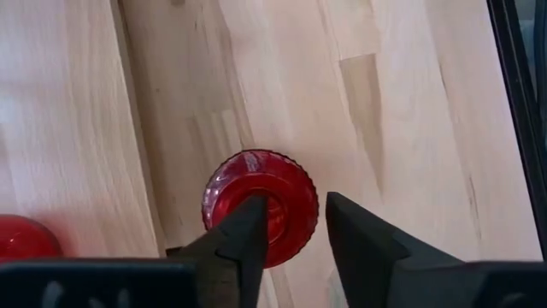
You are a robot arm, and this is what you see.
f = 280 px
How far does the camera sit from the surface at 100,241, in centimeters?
17.2 cm
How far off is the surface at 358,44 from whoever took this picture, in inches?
8.3 in
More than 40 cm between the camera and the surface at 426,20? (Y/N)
N
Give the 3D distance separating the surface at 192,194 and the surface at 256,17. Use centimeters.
14.4 cm
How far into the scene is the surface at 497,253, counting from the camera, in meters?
0.224 m
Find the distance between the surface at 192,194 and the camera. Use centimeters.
21.6 cm
